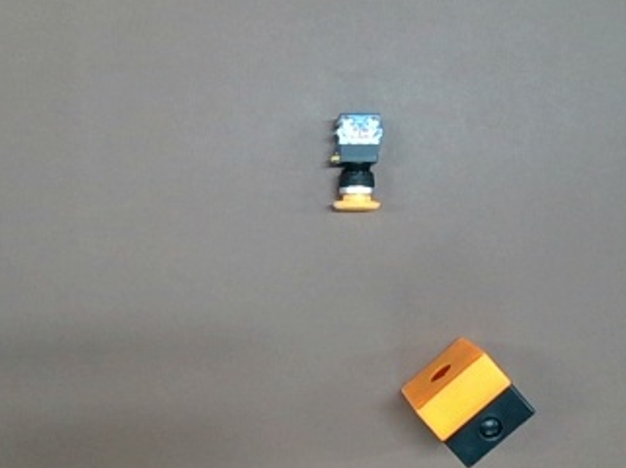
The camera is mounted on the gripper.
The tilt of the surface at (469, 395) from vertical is 87°.
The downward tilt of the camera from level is 86°.
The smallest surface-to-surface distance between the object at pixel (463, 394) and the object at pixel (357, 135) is 0.129 meters.
